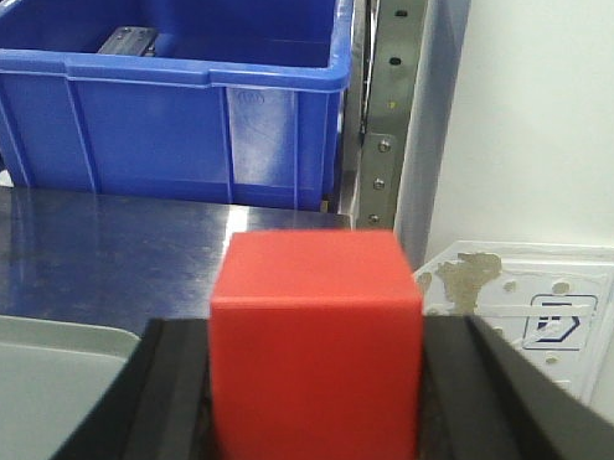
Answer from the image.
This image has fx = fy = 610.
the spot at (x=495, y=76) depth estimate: 28.5 inches
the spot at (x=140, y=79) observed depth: 19.8 inches
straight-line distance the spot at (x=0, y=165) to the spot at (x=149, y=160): 9.8 inches
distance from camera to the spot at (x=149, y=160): 22.7 inches
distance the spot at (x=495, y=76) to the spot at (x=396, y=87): 5.9 inches
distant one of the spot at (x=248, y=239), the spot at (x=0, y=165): the spot at (x=0, y=165)
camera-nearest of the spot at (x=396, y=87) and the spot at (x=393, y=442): the spot at (x=393, y=442)
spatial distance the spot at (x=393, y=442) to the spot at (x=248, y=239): 1.7 inches
